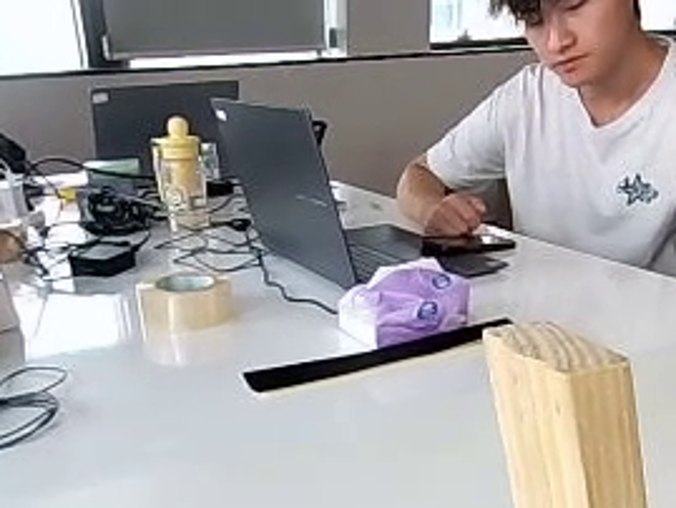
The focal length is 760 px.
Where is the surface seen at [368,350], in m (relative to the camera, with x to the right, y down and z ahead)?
(0.032, 0.100, 0.793)

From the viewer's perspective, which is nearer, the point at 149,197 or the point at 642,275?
the point at 642,275

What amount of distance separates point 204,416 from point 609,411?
20.41 inches

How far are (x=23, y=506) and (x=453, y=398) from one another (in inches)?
14.86

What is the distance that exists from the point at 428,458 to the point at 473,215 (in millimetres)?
661

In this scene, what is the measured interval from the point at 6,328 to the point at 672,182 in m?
0.947

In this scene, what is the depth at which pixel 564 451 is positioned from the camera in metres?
0.189

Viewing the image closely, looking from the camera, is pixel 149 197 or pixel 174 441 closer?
pixel 174 441

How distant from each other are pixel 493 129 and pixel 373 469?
0.898 m

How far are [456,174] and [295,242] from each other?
0.446 m

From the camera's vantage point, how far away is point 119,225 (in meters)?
1.301

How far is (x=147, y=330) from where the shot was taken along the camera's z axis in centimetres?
87.6

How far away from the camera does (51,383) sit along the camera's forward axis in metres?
0.735

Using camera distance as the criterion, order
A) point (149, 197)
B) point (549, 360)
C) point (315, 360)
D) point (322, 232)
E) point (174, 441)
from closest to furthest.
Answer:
point (549, 360), point (174, 441), point (315, 360), point (322, 232), point (149, 197)

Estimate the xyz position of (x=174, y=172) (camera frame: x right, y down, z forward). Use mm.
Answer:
(-272, -131, 1315)

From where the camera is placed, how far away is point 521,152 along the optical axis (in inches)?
52.33

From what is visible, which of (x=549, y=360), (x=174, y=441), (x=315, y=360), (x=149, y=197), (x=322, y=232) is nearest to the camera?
(x=549, y=360)

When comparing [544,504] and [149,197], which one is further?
[149,197]

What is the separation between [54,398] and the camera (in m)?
0.701

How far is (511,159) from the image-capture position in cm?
134.8

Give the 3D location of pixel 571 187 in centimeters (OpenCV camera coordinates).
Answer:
(36.7, -9.7, 127.7)

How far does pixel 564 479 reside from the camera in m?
0.192

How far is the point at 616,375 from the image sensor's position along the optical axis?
188 mm
